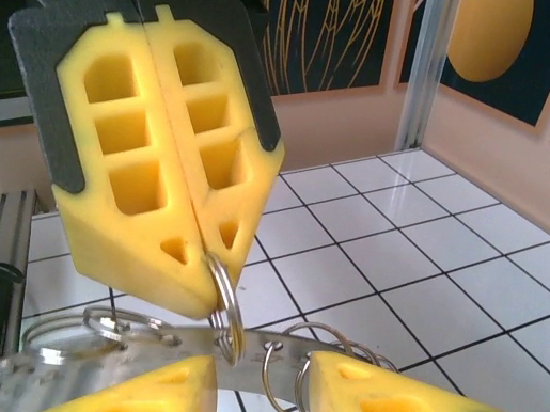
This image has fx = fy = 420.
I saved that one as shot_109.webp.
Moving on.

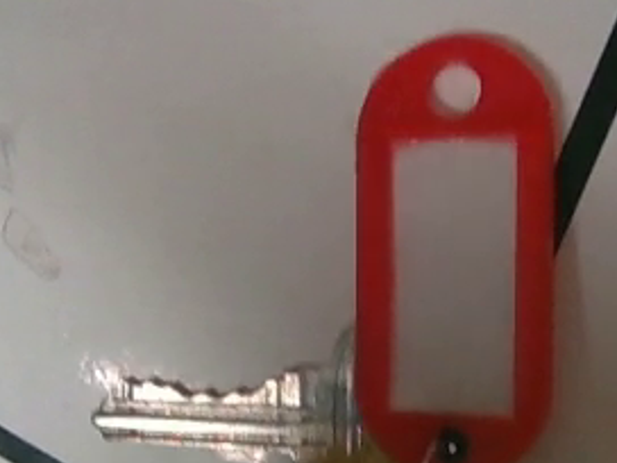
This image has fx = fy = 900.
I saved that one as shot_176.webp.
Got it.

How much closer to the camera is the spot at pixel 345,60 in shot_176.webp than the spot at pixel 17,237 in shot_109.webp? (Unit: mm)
458 millimetres
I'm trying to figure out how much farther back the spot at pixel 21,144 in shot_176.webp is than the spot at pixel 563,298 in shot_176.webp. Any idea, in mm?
26 millimetres
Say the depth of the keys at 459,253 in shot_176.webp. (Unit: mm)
100 millimetres
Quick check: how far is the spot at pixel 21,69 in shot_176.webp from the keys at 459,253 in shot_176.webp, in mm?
65 millimetres
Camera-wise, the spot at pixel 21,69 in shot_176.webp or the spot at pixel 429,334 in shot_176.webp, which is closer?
the spot at pixel 429,334 in shot_176.webp
